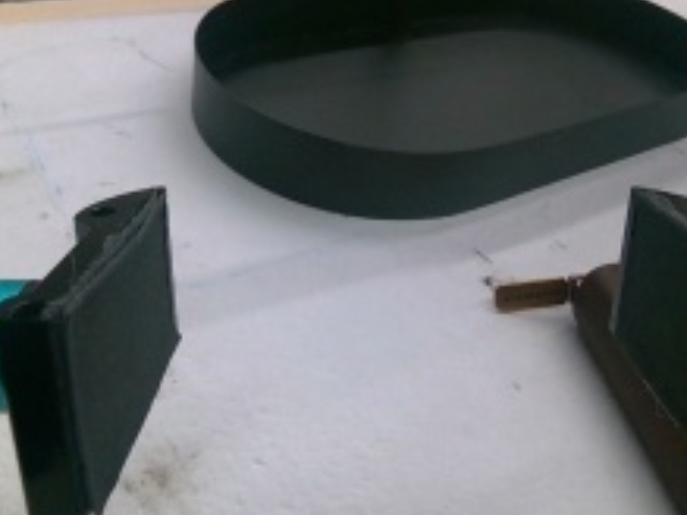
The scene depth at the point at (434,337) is 0.214 metres.
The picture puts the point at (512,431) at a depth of 0.192 metres.
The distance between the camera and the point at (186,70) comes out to 0.321 metres.
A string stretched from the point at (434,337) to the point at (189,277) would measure 0.080 metres.
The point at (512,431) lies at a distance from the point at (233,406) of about 0.077 metres.
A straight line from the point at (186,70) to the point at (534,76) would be 0.187 metres long.
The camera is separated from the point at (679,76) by 0.385 metres.
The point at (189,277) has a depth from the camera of 0.218 metres.
